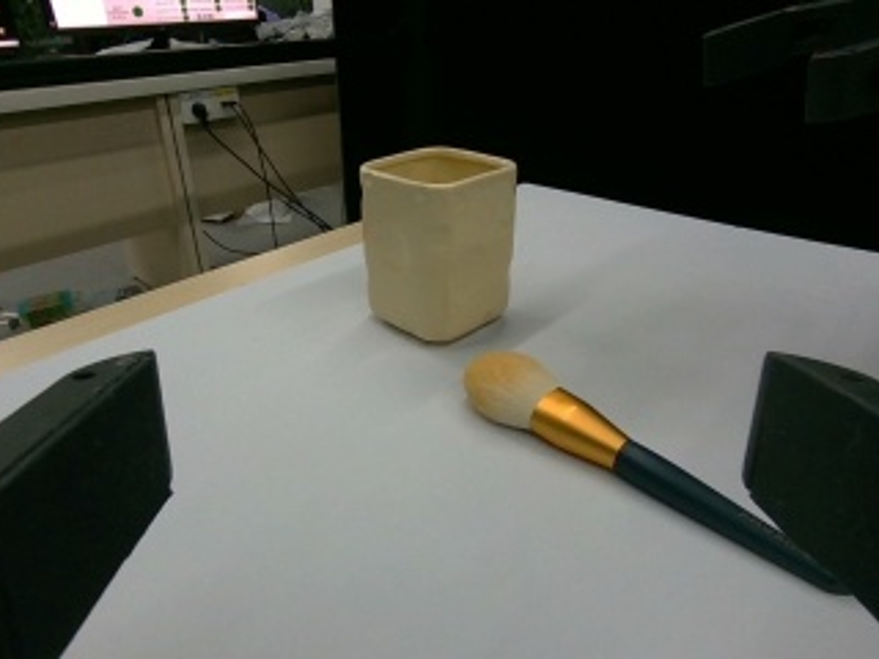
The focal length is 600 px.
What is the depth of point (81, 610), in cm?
6.8
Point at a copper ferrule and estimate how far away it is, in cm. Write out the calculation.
Pixel: (569, 424)
Endpoints: (537, 404), (617, 452)
Apparent size = √((617 - 537)² + (452 - 404)²) = 93 px
Real size ≈ 4.5 cm
Depth = focal length × real size / apparent size = 600 × 4.5 / 93 = 29.0 cm
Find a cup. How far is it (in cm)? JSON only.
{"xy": [435, 188], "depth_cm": 34.5}
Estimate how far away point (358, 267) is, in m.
0.53
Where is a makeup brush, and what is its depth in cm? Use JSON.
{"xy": [520, 399], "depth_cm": 31.1}
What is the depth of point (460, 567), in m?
0.24
